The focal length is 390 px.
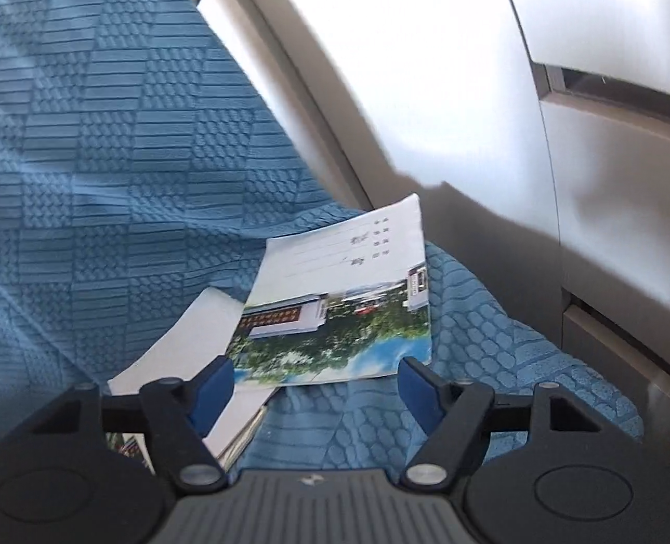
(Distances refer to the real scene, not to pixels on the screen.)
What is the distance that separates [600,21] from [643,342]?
0.24m

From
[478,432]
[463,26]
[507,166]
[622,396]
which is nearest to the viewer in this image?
[478,432]

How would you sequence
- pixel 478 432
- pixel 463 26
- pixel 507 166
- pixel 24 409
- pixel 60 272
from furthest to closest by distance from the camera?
pixel 24 409 > pixel 60 272 > pixel 507 166 > pixel 463 26 > pixel 478 432

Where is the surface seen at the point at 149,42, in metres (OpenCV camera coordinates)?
(-0.171, -0.217, 0.285)

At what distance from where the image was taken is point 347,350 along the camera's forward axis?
10.59 inches

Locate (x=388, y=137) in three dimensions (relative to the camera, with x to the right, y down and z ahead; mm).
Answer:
(60, -149, 409)

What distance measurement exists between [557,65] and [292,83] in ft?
1.25

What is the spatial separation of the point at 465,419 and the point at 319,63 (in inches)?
16.80

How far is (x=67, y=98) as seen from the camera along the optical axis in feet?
0.90

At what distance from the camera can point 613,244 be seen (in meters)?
0.22

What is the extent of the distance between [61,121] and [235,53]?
25.5 centimetres

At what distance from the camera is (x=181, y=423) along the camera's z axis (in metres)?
0.07

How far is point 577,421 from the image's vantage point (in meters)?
0.07

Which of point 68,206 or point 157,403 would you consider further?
point 68,206

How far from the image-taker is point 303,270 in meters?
0.36

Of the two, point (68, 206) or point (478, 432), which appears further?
point (68, 206)

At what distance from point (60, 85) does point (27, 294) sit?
22.0 centimetres

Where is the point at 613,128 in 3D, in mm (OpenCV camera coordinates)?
(159, -81, 166)

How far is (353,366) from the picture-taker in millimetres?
257

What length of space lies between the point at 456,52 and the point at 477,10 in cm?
4.6

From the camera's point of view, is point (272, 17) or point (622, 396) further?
point (272, 17)

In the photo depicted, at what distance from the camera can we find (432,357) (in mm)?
232

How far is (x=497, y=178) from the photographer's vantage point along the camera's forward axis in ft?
0.99
